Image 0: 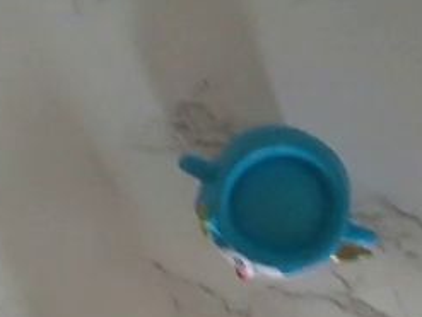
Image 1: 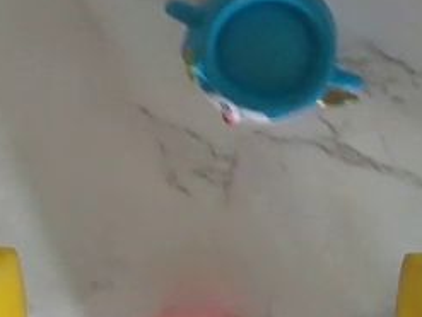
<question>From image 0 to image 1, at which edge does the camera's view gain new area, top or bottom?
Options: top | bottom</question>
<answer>bottom</answer>
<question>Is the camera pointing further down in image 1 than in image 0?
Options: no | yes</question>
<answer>yes</answer>
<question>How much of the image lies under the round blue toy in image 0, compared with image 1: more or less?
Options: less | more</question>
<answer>less</answer>
